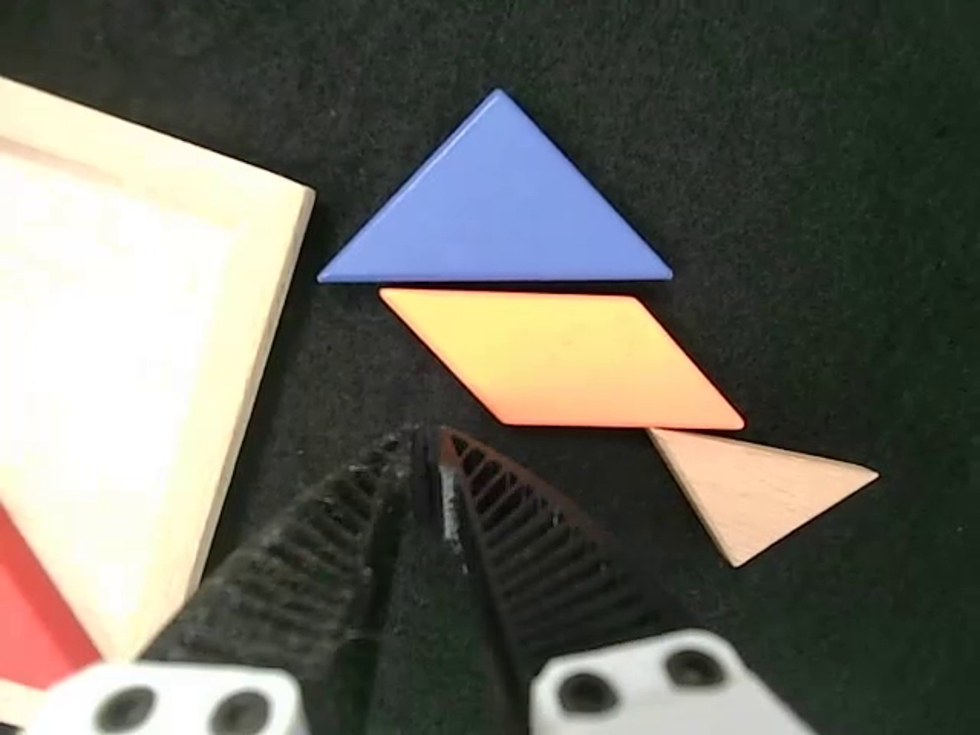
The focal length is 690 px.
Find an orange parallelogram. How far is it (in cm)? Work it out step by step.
Location: (559, 360)
Edges: (559, 426), (564, 295)
Size in pixels = √((564 - 559)² + (426 - 295)²) = 131 px
Actual size ≈ 2.6 cm
Depth = focal length × actual size / size in pixels = 690 × 2.6 / 131 = 13.7 cm
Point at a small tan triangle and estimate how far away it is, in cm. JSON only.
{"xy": [758, 490], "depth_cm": 14.2}
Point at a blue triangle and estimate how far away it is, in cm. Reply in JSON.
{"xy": [498, 207], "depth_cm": 13.0}
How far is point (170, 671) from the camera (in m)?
0.076
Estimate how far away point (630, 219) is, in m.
0.140
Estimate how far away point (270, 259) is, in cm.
13.1
